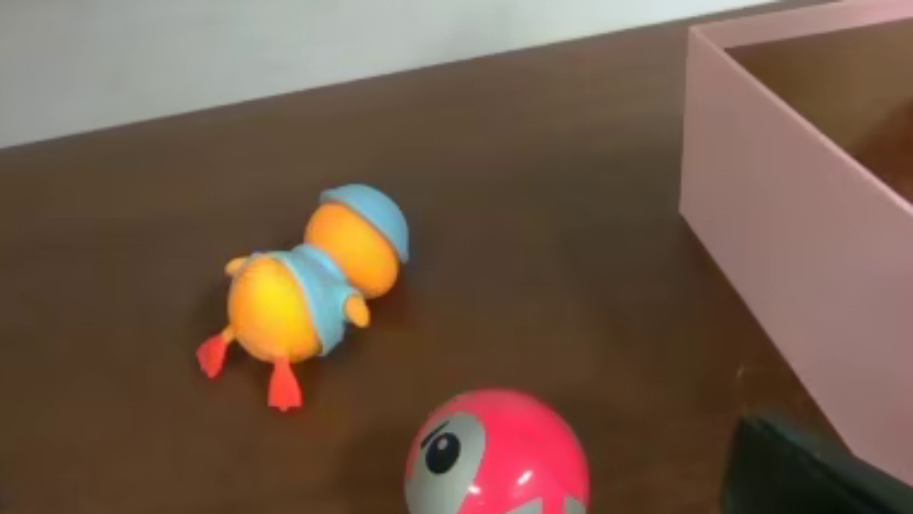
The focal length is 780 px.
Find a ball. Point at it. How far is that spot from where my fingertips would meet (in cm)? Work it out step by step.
Where the fingertips would meet: pixel (356, 458), depth ≈ 9.5 cm
Ball: pixel (495, 476), depth ≈ 22.5 cm
Ahead = object depth - fingertip depth = 22.5 - 9.5 = 13.0 cm
Right of the fingertips ≈ 3.9 cm
Down from the fingertips ≈ 5.1 cm
Distance = √(ahead² + right² + down²) = √(13.0² + 3.9² + 5.1²) = 14.5 cm
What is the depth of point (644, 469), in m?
0.278
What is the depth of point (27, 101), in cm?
61.9
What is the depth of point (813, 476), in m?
0.078
